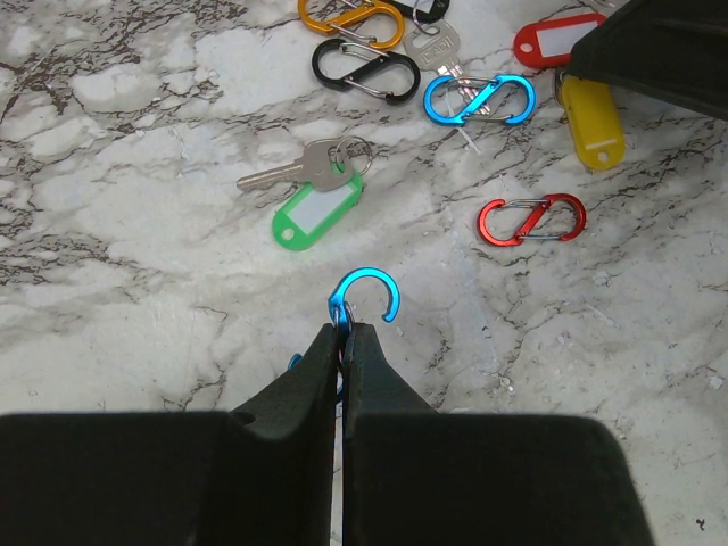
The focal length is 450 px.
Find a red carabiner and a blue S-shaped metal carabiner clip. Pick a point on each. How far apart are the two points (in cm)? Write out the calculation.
Red carabiner: at (539, 205), depth: about 20.8 cm
Blue S-shaped metal carabiner clip: at (489, 85), depth: about 20.7 cm
Gap in the image plane: about 6.0 cm
Depth gap = 20.8 - 20.7 = 0.1 cm
Distance = sqrt(gap in the image plane^2 + depth gap^2) = sqrt(6.0^2 + 0.1^2) = 6.0 cm
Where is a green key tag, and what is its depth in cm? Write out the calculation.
Position in the image: (312, 211)
Edges: (300, 189), (334, 223)
Apparent size = sqrt((334 - 300)^2 + (223 - 189)^2) = 48 px
Actual size: about 2.2 cm
Distance = focal length * actual size / apparent size = 450 * 2.2 / 48 = 20.6 cm
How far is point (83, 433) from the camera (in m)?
0.032
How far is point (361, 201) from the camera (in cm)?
20.7
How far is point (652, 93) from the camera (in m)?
0.166
